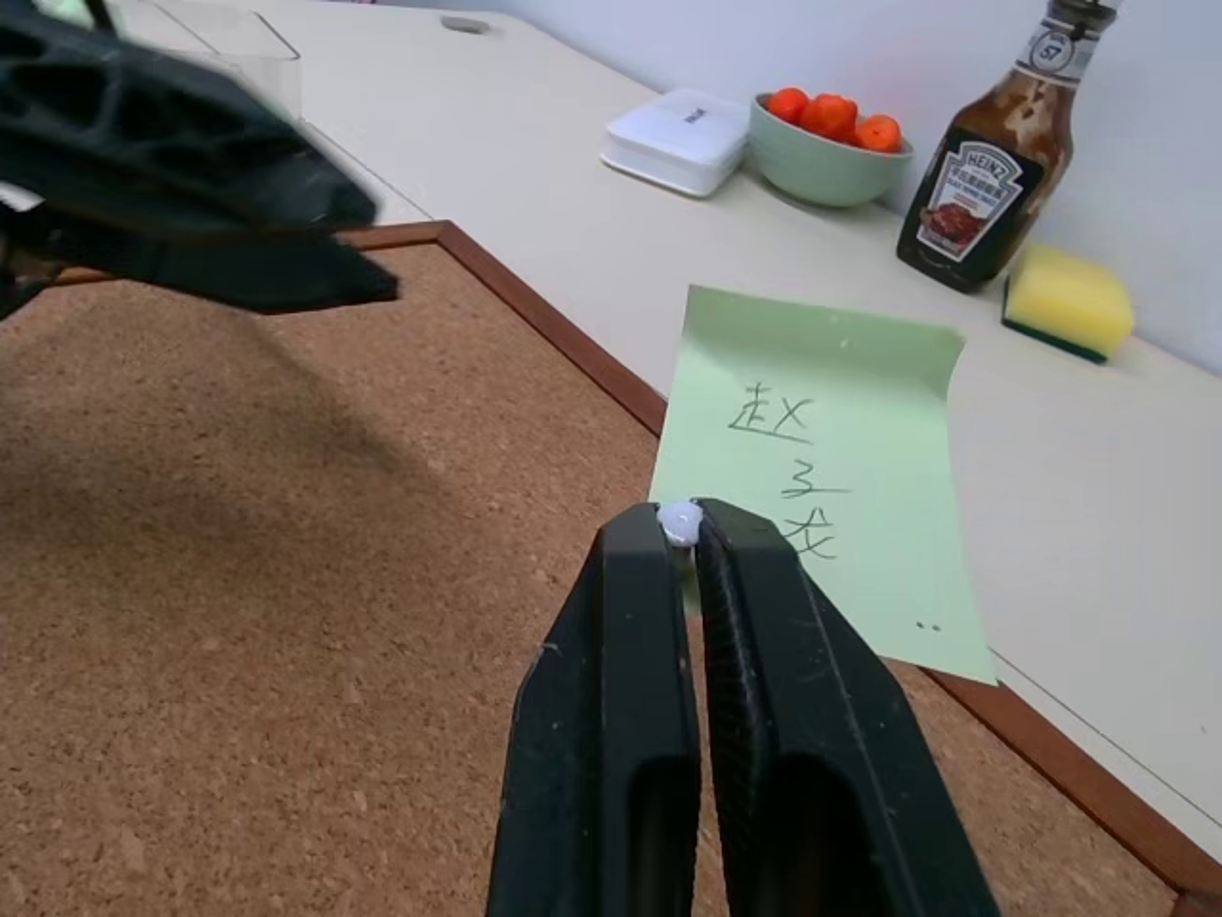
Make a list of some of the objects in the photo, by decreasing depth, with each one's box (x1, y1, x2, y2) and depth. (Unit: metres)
- orange cherry tomato: [768, 88, 808, 124], 0.567 m
- orange cherry tomato: [855, 115, 903, 153], 0.551 m
- orange cherry tomato: [798, 94, 857, 143], 0.543 m
- green bowl: [748, 94, 913, 208], 0.531 m
- white plastic box: [601, 90, 748, 197], 0.526 m
- brown sauce bottle: [897, 0, 1119, 292], 0.462 m
- yellow sponge: [1002, 245, 1134, 363], 0.452 m
- cork board: [0, 245, 1174, 917], 0.188 m
- green sticky note: [651, 288, 995, 682], 0.137 m

